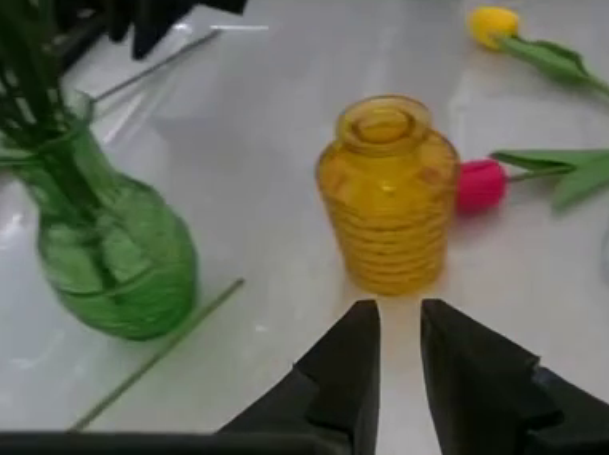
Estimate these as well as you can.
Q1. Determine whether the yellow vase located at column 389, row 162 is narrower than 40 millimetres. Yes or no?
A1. No.

